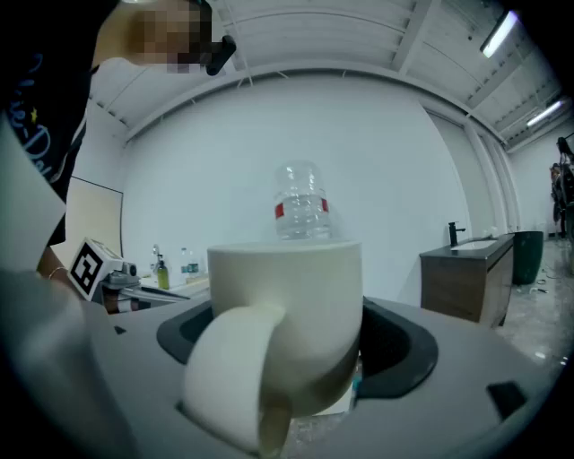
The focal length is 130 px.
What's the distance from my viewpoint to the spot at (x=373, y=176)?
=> Around 82 centimeters.
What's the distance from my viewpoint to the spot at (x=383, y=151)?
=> Around 84 centimeters.
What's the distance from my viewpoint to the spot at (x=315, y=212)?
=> Around 53 centimeters.
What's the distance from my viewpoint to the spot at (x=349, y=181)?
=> Around 83 centimeters.
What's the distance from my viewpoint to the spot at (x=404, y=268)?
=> Around 73 centimeters.
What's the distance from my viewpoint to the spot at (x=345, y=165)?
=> Around 84 centimeters.
